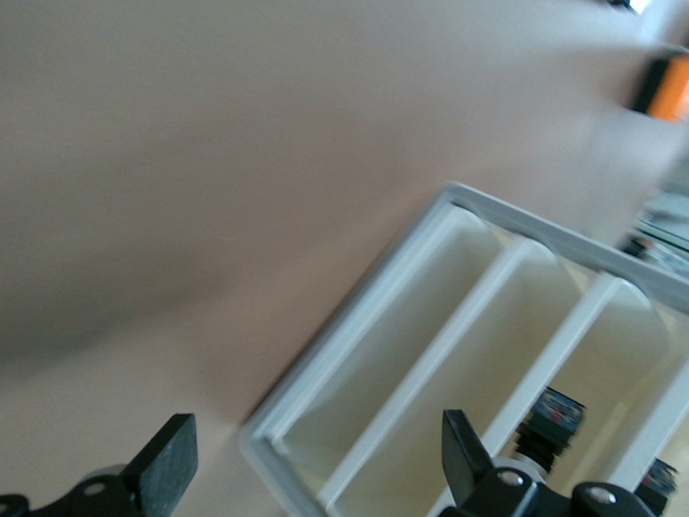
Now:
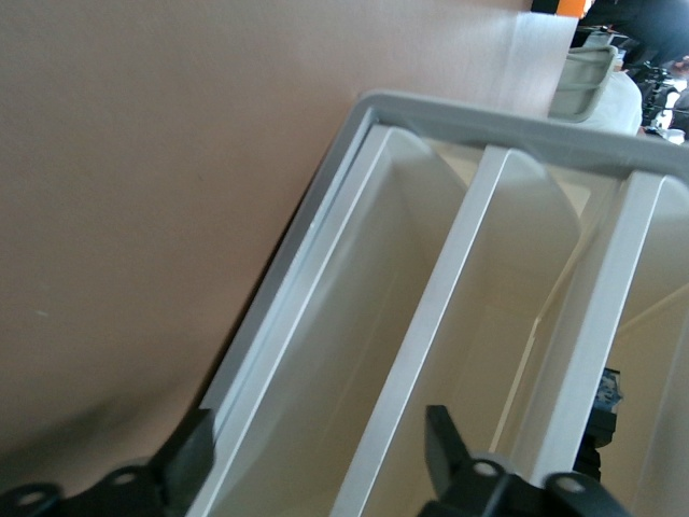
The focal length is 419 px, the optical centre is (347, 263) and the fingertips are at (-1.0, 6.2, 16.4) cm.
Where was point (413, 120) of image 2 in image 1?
[478, 207]
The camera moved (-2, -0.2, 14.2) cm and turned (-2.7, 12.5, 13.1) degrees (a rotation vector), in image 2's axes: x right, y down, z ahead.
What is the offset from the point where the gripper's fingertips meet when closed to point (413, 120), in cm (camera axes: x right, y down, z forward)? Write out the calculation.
Match in image 1: (478, 207)
Lens distortion: small
Corrected for the turn = (478, 207) rotated by (2.7, -12.5, -13.1) degrees = (367, 172)
Parallax in y = 172 − 120 = 52 px
Pixels from centre = 172 − 263 = -91 px
Depth = (focal length × move down − pixels from centre × move ahead) ÷ parallax = (419 × (-0.2) − (-91) × 14.2) ÷ 52 = (-83.8 − (-1292.2)) ÷ 52 = 1208.4 ÷ 52 = 23.2 cm
Right of the camera = (x − centre x) × depth ÷ focal length = (413 − 347) × 23.2 ÷ 419 = 3.7 cm
Down from the camera = (y − centre y) × depth ÷ focal length = (120 − 263) × 23.2 ÷ 419 = -7.9 cm
From the fingertips = (right, down, depth) − fingertips = (3.7, -7.9, 23.2) − (-1.0, 6.2, 16.4) = (4.7, -14.1, 6.8) cm
If I closed now, would that point be between the fingertips? no
